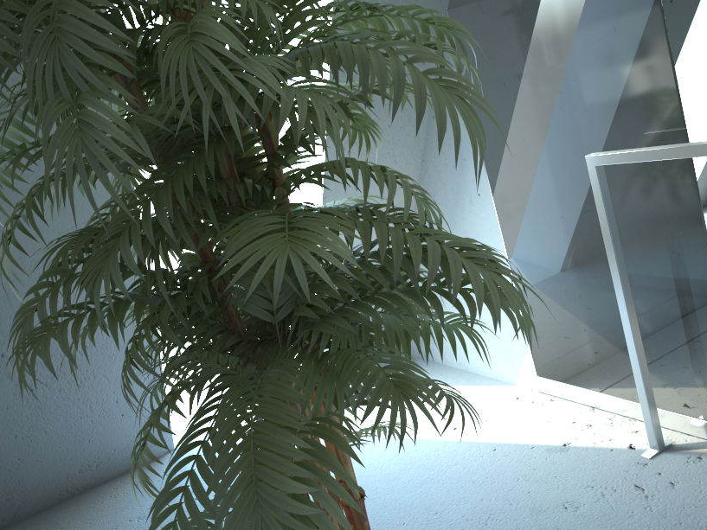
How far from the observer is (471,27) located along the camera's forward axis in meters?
2.42

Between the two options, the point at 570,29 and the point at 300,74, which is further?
the point at 570,29

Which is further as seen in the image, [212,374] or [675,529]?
[675,529]

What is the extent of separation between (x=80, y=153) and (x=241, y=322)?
0.52m

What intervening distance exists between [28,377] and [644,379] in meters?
1.89

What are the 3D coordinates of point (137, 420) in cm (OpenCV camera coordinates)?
(-83, 59, 293)

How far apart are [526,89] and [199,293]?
146cm

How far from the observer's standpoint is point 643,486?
2041 millimetres

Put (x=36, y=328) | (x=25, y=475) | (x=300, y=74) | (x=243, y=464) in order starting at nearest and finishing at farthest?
1. (x=243, y=464)
2. (x=300, y=74)
3. (x=36, y=328)
4. (x=25, y=475)

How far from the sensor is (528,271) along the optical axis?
2592 mm

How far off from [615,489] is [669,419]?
339 millimetres

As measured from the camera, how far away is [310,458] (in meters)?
0.94

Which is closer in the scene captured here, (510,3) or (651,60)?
(651,60)

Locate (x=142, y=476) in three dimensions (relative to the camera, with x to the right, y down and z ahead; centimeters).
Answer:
(-41, 41, 149)

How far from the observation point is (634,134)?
79.8 inches

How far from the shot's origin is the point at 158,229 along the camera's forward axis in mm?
1154

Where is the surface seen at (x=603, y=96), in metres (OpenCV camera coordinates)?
(0.67, -0.45, 2.07)

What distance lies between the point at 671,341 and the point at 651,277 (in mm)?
190

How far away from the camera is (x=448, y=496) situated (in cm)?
225

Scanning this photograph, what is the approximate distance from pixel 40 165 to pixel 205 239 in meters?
1.08

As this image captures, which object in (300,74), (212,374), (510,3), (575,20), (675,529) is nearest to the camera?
(300,74)

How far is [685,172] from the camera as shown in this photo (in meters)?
1.93

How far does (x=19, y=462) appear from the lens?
2.71 m
